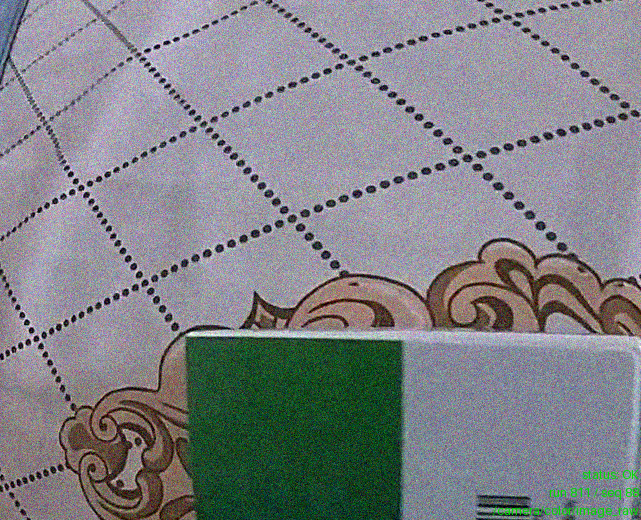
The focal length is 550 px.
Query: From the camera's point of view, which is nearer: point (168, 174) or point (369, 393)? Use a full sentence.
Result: Weighing point (168, 174) against point (369, 393) for camera distance, the nearer is point (369, 393).
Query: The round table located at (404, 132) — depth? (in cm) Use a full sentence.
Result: From where the picture was taken, the round table located at (404, 132) is about 17.4 cm away.
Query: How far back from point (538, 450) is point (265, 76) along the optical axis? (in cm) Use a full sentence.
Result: Taking point (538, 450) as the reference, point (265, 76) is farther away by 12.8 cm.
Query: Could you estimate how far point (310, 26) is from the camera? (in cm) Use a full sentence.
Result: From where the picture was taken, point (310, 26) is about 20.2 cm away.
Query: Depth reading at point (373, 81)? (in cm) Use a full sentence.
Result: From the lens, point (373, 81) is about 18.5 cm away.
